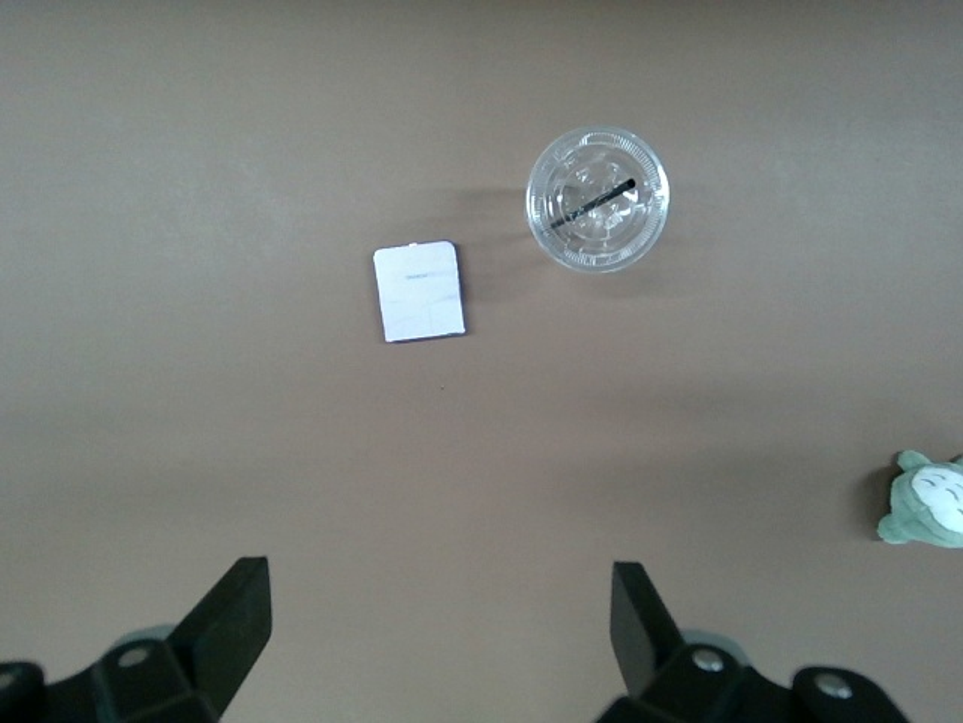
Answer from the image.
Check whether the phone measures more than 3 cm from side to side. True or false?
true
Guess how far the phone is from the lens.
53.5 cm or so.
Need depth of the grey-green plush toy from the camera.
I'd estimate 52.6 cm.
